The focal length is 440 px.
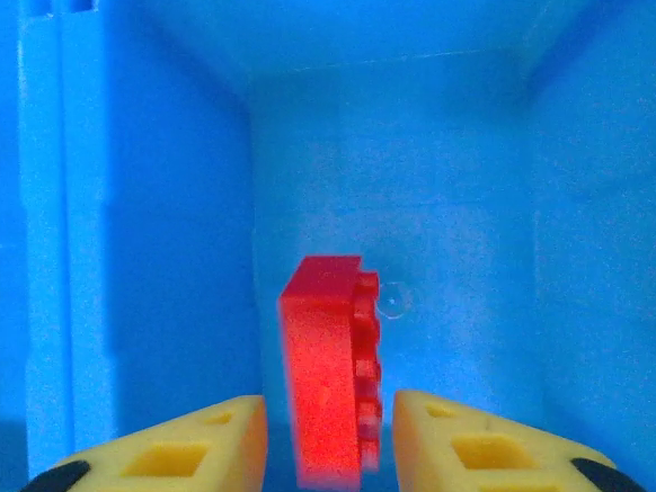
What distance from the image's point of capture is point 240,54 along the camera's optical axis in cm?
18.8

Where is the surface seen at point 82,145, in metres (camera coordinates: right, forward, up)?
(-0.058, 0.103, 0.024)

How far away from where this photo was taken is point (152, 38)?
127mm

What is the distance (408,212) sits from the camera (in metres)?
0.200

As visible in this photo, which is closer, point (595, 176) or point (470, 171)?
point (595, 176)

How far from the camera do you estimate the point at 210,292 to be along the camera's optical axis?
15.9 cm

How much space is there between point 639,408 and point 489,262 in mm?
79

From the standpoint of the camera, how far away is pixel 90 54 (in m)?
0.104

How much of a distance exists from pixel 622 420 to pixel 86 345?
159 mm

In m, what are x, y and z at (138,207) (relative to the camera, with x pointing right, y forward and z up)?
(-0.051, 0.117, 0.010)

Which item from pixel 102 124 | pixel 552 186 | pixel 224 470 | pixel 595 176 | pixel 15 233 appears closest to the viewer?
pixel 224 470

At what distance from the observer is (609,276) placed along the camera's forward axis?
0.142 m

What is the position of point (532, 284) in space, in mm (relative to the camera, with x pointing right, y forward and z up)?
(89, 191, -17)

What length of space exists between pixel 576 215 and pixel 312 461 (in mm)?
126

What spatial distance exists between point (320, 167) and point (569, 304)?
11.9 centimetres

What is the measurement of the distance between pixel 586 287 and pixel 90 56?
0.168m

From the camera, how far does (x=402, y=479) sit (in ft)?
0.280

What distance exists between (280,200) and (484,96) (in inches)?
4.08

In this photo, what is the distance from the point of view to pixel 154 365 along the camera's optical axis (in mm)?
121

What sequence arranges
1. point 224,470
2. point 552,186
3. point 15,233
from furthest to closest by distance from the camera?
point 15,233 > point 552,186 > point 224,470

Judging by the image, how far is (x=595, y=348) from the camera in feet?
0.498

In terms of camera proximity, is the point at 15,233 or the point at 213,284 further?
the point at 15,233

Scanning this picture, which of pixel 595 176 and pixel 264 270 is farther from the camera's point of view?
pixel 264 270
